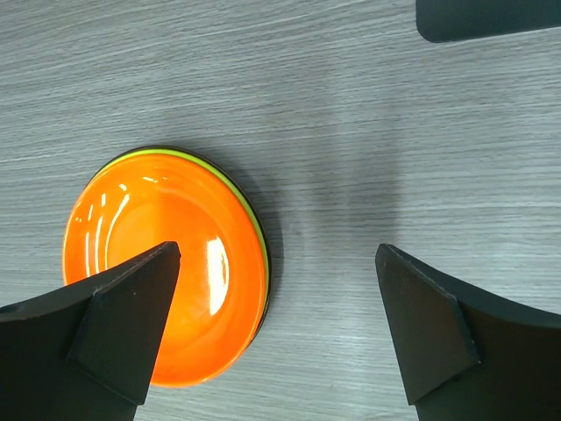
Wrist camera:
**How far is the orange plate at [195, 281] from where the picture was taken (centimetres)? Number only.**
22.9

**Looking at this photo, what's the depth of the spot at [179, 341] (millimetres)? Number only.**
233

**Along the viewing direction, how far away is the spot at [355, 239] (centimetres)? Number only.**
21.2

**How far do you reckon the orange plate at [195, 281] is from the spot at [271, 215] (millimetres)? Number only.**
67

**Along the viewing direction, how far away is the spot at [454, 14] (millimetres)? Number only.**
183

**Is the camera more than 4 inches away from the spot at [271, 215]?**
Yes

